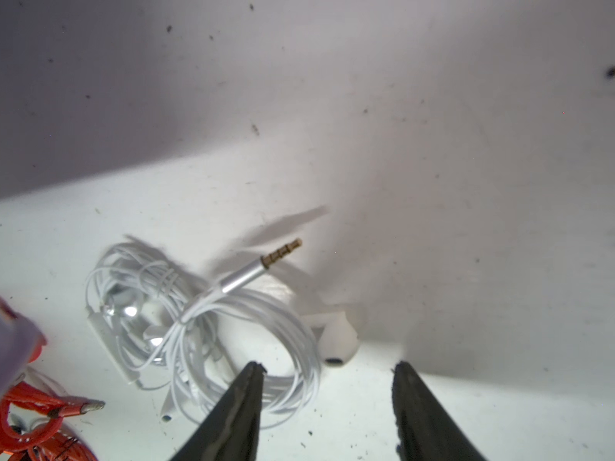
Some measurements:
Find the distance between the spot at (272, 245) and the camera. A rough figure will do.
0.10 metres
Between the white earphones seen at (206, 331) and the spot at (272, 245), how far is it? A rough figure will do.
0.05 metres
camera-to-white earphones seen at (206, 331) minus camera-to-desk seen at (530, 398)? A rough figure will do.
0.03 metres
